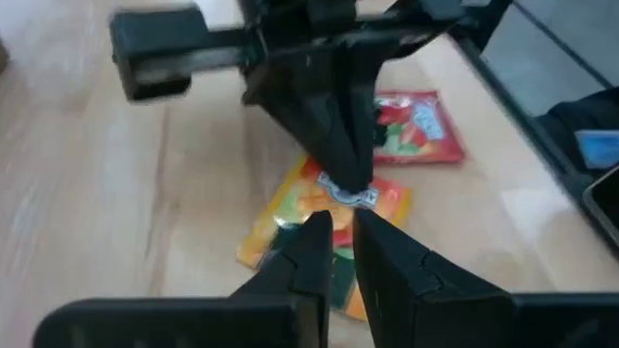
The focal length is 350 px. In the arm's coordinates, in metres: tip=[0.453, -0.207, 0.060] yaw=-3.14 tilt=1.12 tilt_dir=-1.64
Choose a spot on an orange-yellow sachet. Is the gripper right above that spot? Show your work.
Orange-yellow sachet: pixel (306, 193)
Spot straight below the gripper: (312, 294)
Error right in the picture ~ -0.003 m
Error up in the picture ~ 0.049 m
Picture right, in the arm's axes = (cos(yaw), sin(yaw)) = (cos(-3.14), sin(-3.14)) = (-1.000, -0.002)
Picture up, in the arm's axes = (-sin(yaw), cos(yaw)) = (0.002, -1.000)
Move = error right * picture right + error up * picture up = -0.003 * (-1.000, -0.002) + 0.049 * (0.002, -1.000) = (0.003, -0.049) m
New position = tip + move = (0.453, -0.207) + (0.003, -0.049) = (0.456, -0.256) m
Distance to move = sqrt(0.003**2 + (-0.049)**2) = 0.049 m
Lined up (within 0.02 m)? 0.049 >= 0.02, so no
